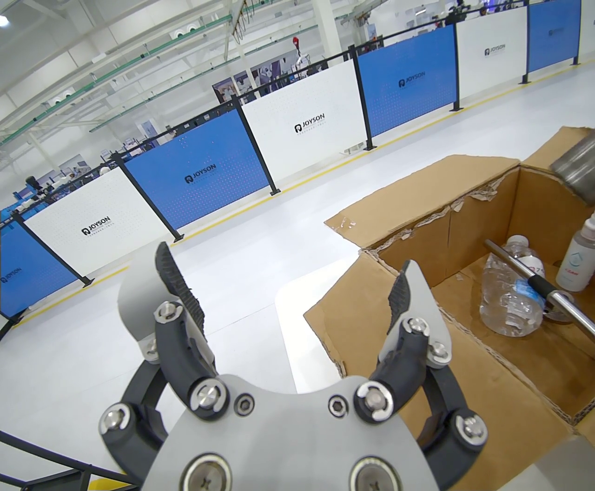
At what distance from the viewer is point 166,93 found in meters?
7.461

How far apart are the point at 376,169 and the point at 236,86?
7.740 meters

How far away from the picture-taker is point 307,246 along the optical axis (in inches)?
69.51

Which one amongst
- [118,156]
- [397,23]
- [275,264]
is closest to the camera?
[275,264]

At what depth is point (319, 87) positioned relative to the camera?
8.026 feet

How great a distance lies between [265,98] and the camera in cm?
238.2

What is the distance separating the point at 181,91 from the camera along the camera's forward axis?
7.539 m

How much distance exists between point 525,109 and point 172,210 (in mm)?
4360

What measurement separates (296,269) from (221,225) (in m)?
1.444

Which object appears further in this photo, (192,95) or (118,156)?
(192,95)

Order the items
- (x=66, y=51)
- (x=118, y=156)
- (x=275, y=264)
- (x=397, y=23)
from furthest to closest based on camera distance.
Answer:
(x=397, y=23)
(x=66, y=51)
(x=118, y=156)
(x=275, y=264)

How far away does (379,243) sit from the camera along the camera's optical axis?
32.4 cm

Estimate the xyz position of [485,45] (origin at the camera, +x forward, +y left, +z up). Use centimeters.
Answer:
(260.6, -262.1, 272.7)

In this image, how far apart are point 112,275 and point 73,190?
1.096 meters

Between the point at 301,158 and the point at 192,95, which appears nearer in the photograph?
the point at 301,158

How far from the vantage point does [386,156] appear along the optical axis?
2564 millimetres

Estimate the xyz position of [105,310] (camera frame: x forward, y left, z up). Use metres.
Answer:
(2.176, 1.871, -0.609)

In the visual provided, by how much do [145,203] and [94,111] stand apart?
7.742m

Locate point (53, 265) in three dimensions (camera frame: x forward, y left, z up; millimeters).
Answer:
(2729, 3106, -195)

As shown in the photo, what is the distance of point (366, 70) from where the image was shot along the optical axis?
97.87 inches

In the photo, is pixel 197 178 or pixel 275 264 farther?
pixel 197 178

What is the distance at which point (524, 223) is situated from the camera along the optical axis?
0.373 m

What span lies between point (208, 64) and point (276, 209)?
831.7cm
